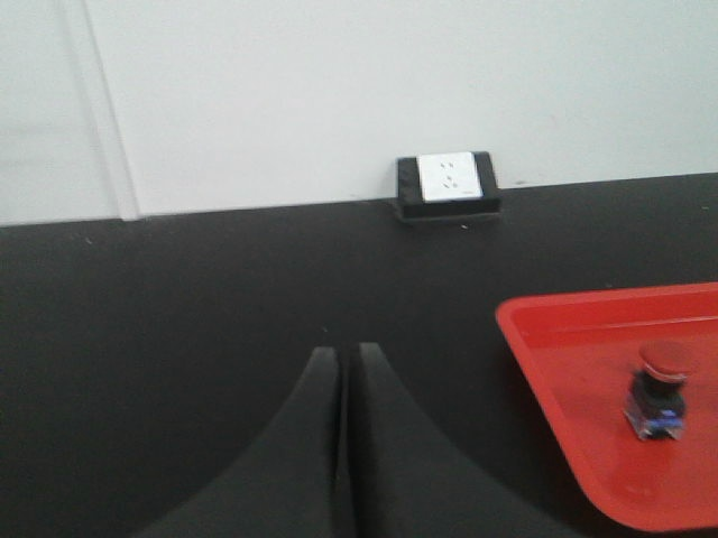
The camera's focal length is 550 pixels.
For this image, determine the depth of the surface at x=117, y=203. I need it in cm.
About 89.4 cm.
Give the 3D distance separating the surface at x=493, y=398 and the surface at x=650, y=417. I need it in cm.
Estimated: 12.1 cm.
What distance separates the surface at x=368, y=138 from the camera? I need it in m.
0.865 m or so.
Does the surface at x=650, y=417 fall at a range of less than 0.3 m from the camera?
nope
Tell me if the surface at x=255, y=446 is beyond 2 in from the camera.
yep
